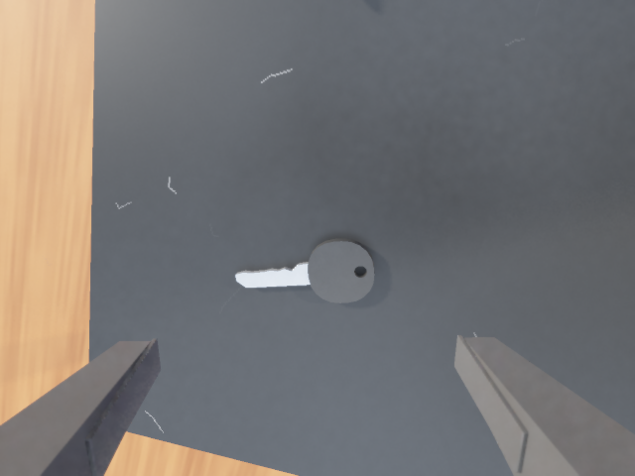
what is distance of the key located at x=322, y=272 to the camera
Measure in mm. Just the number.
135

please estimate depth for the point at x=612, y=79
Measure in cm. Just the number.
11.2

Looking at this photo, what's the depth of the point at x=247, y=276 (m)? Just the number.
0.140

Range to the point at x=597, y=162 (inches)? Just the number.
4.7

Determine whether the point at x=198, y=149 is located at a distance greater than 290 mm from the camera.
No.

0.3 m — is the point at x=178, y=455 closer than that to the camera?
Yes.

